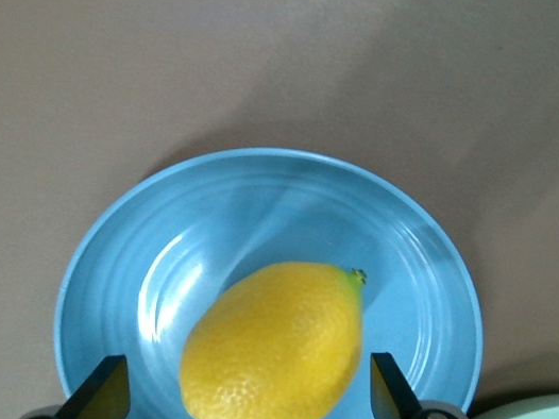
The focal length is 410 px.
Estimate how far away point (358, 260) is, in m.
0.19
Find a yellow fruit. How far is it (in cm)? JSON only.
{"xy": [271, 356], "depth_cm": 15.3}
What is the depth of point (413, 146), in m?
0.18
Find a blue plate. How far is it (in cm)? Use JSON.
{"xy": [219, 216], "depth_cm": 18.7}
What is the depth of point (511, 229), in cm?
19.4
